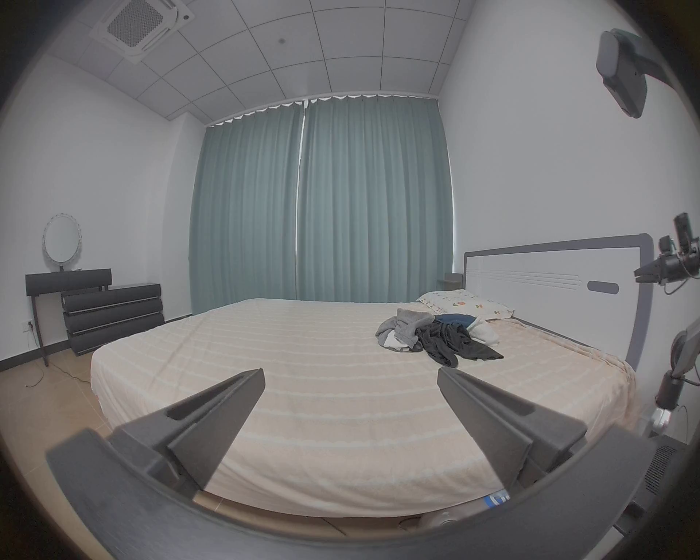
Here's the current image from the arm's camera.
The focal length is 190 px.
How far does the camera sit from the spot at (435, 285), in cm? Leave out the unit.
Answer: 196.6
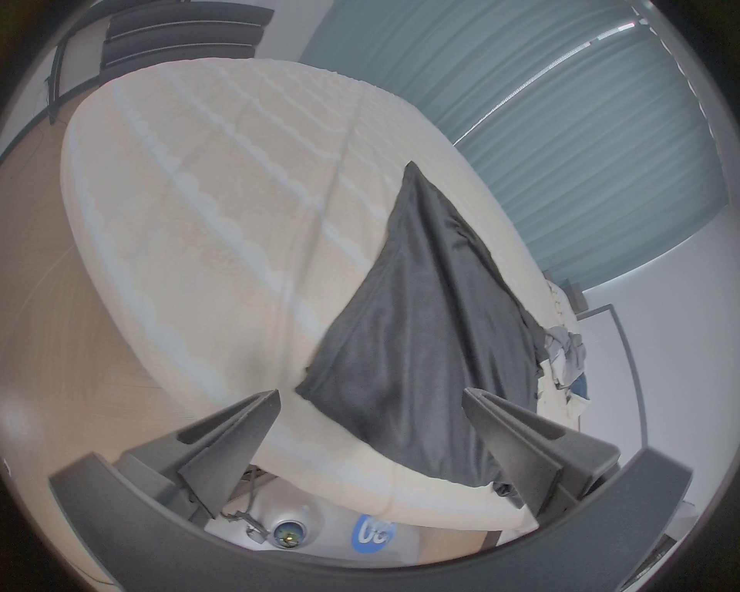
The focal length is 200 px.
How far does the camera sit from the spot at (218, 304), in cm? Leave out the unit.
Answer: 10.2
